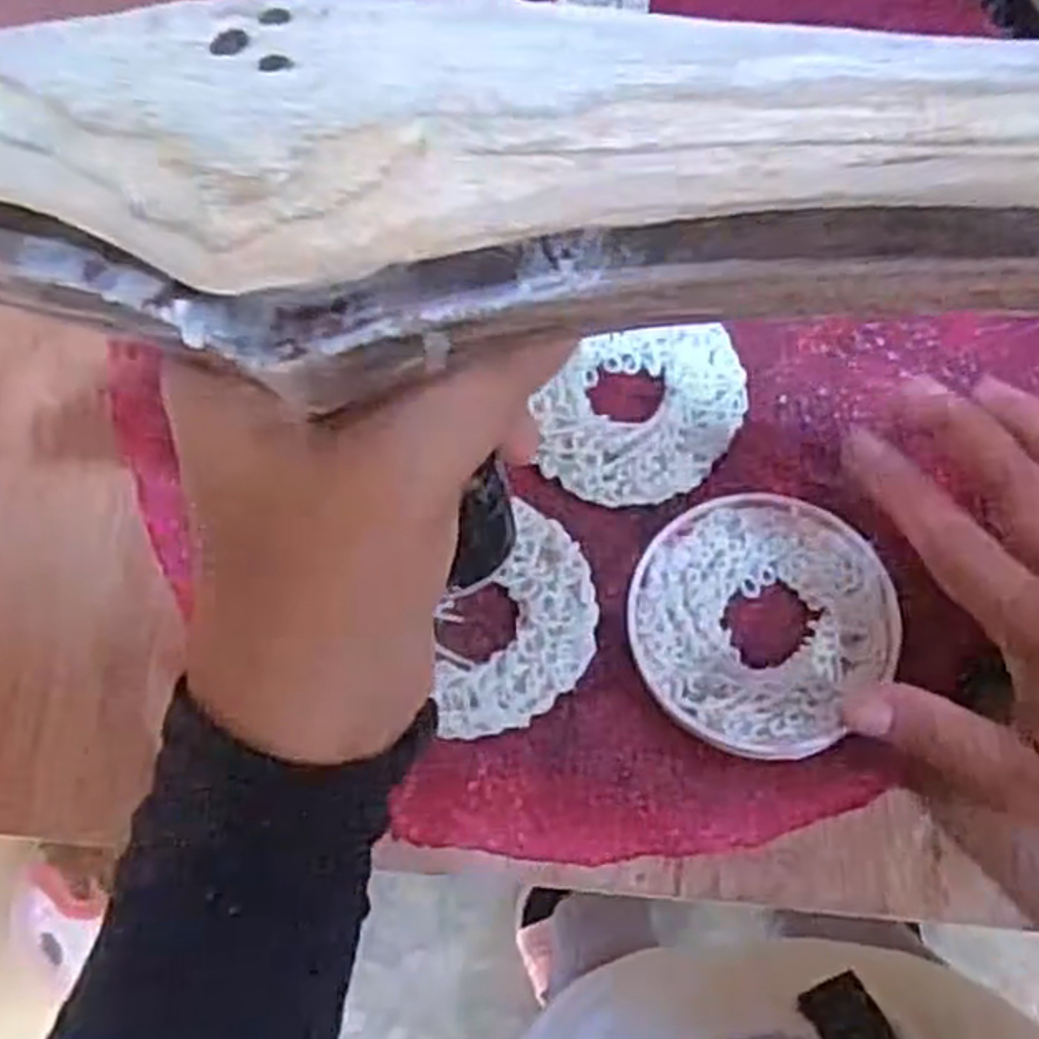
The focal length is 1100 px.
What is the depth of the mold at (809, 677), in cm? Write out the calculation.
Opposite edges: (626, 628), (902, 628)
Actual size ≈ 9.1 cm
Size in the image = 902 - 626 = 276 px
Depth = focal length · actual size / size in the image = 1100 · 9.1 / 276 = 36.3 cm
